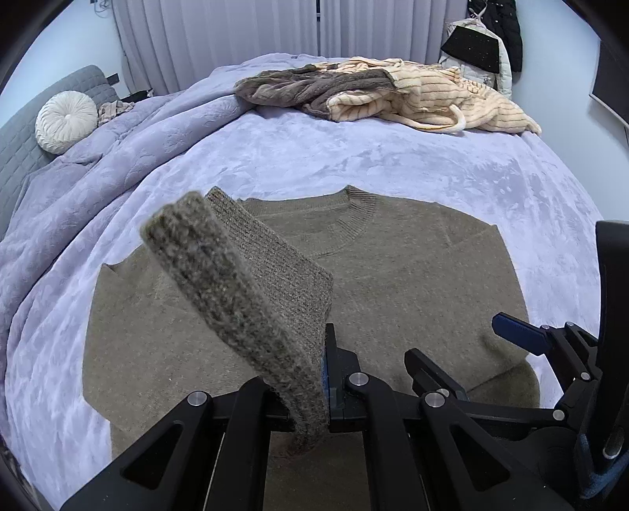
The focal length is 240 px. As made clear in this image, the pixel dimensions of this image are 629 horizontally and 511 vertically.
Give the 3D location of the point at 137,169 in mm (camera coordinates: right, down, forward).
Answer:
(-346, -193, 348)

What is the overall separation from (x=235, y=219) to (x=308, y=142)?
32.9 cm

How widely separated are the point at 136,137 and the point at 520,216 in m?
0.722

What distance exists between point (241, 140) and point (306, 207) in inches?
9.33

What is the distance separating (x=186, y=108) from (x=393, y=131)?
0.476 metres

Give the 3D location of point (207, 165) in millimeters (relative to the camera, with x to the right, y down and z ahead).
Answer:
(-181, -172, 350)

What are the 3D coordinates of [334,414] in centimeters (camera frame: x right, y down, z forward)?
(0.6, 4.5, 6.6)

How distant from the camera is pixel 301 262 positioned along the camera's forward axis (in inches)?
4.49

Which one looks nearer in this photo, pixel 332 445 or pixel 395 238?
pixel 332 445

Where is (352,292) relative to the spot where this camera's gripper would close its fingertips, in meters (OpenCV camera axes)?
(0.032, -0.014, 0.082)

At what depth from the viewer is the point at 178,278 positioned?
0.044m

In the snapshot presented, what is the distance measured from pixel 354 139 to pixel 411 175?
0.116 m

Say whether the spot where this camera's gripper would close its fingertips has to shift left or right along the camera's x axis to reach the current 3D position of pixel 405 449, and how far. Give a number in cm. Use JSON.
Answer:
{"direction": "right", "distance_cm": 2.2}

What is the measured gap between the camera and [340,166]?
0.316 m

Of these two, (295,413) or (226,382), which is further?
(226,382)

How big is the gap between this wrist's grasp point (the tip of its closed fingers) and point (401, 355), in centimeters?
8.8

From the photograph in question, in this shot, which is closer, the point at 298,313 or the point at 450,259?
the point at 298,313

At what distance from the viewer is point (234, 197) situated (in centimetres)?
29.6

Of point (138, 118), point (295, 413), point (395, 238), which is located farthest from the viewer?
point (138, 118)

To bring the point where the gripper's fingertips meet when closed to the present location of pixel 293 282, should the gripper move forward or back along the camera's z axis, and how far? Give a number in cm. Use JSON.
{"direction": "back", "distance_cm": 2.7}

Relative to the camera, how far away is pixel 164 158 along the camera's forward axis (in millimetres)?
387

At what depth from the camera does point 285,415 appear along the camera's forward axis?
2.60 inches

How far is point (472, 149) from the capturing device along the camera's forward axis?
345mm

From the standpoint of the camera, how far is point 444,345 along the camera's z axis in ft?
0.578

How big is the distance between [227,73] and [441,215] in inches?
45.24

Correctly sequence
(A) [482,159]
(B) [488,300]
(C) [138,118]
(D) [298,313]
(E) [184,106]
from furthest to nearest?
(C) [138,118], (E) [184,106], (A) [482,159], (B) [488,300], (D) [298,313]

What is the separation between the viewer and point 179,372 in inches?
6.65
